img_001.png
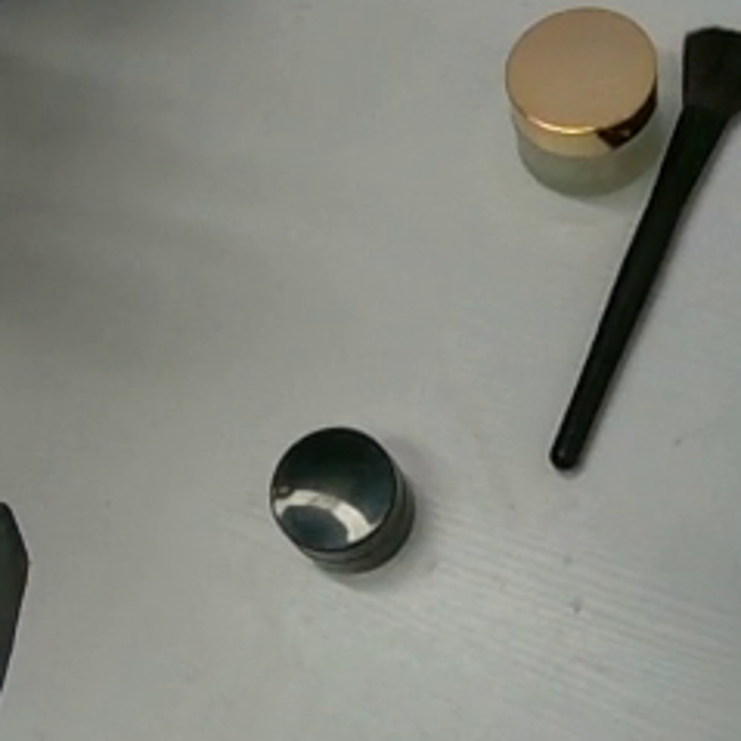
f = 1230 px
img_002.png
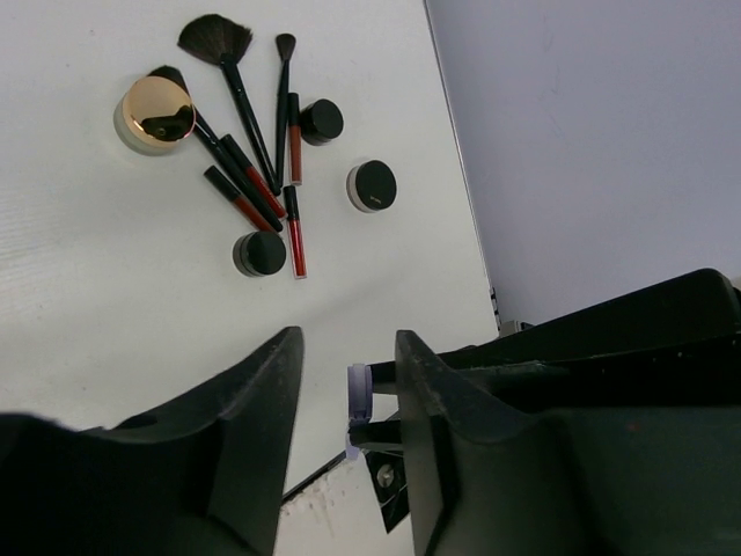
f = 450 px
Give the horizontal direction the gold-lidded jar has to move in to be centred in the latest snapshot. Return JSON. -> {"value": "right"}
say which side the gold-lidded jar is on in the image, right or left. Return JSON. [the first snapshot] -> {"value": "right"}
